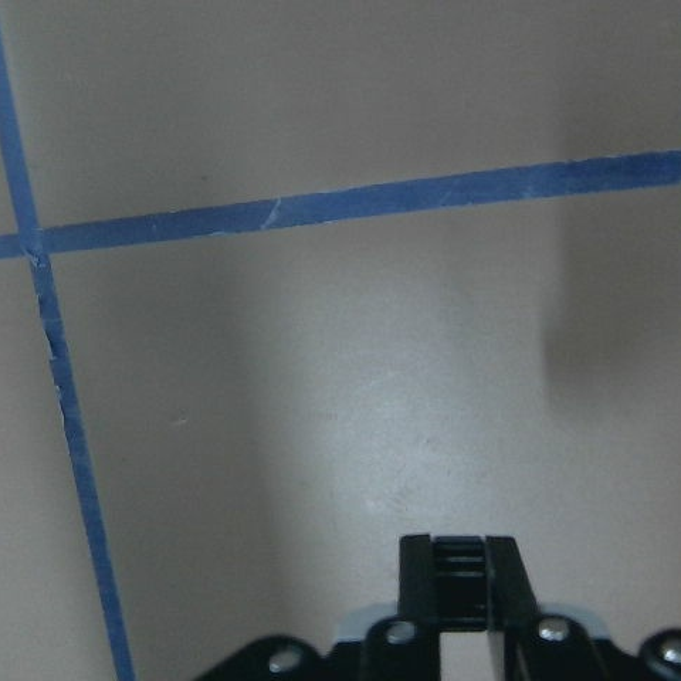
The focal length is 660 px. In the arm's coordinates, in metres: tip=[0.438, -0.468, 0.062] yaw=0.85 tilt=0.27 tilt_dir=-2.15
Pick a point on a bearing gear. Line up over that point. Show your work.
Bearing gear: pixel (461, 548)
Where the gripper would land: (457, 578)
Gap right in the image ≈ 0.003 m
Gap up in the image ≈ 0.010 m
Image right, in the arm's axes = (cos(yaw), sin(yaw)) = (cos(0.85), sin(0.85)) = (0.660, 0.751)
Image up, in the arm's axes = (-sin(yaw), cos(yaw)) = (-0.751, 0.660)
Move = gap right × image right + gap up × image up = 0.003 × (0.660, 0.751) + 0.010 × (-0.751, 0.660) = (-0.006, 0.009) m
Goal = tip + move = (0.438, -0.468) + (-0.006, 0.009) = (0.432, -0.459) m
Distance to move = √((-0.006)² + 0.009²) = 0.011 m
Lined up before the move (within 0.02 m)? 0.011 < 0.02, so yes
